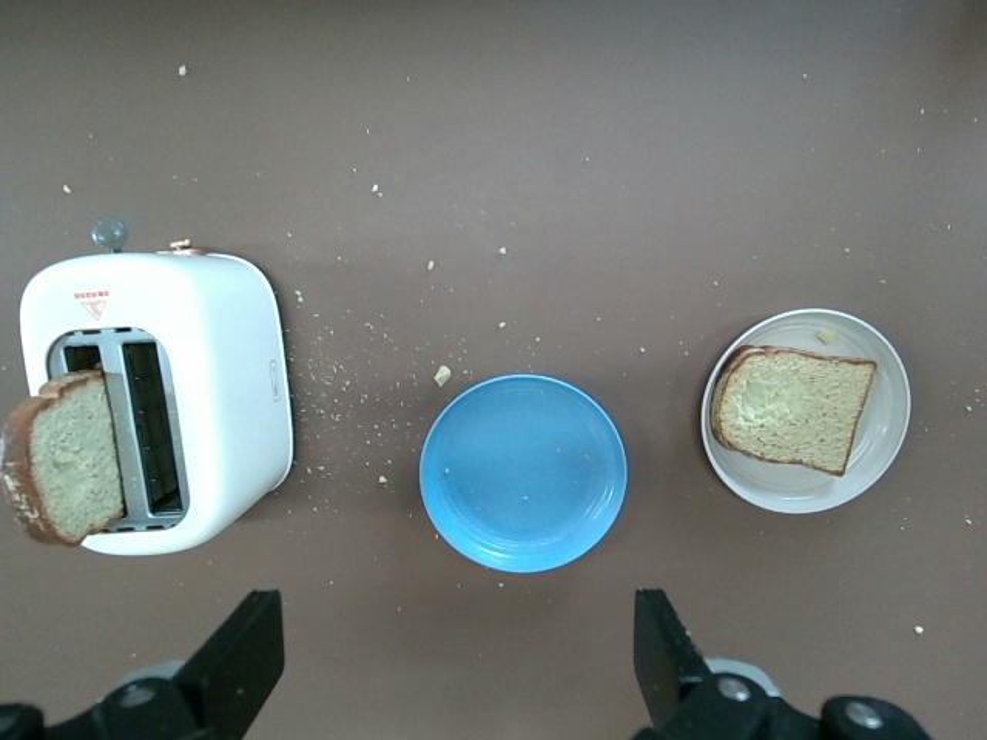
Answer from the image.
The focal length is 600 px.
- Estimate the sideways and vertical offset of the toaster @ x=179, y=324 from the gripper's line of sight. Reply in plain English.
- 21.1 centimetres to the left and 7.6 centimetres up to line up with the toaster @ x=179, y=324.
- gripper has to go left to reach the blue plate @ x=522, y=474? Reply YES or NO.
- NO
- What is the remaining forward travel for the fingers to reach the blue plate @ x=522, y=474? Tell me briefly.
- 41.9 centimetres ahead.
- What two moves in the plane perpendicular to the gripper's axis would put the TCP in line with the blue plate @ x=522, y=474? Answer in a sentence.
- The sideways and vertical offset from the gripper's axis to the blue plate @ x=522, y=474 is 3.3 centimetres to the right and 7.0 centimetres down.
